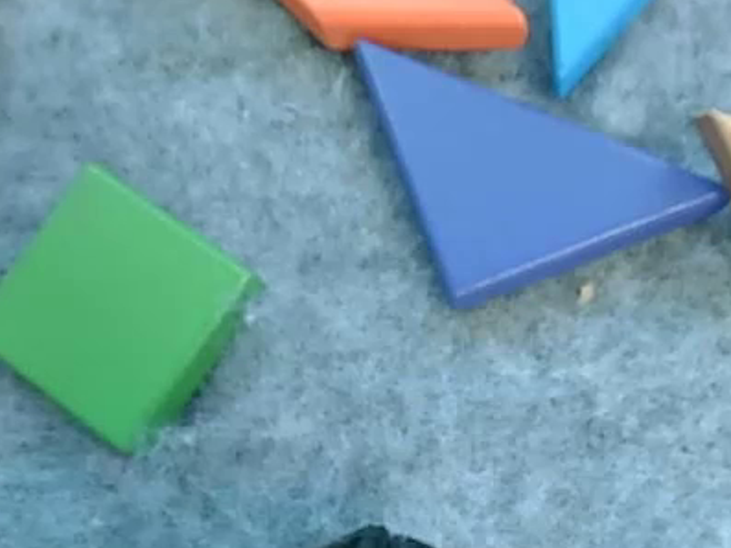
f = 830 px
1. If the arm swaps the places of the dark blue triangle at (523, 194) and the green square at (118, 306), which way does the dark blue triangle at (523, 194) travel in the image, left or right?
left
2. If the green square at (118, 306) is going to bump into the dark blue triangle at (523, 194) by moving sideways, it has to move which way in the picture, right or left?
right
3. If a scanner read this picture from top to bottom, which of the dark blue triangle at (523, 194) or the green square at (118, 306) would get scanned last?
the green square
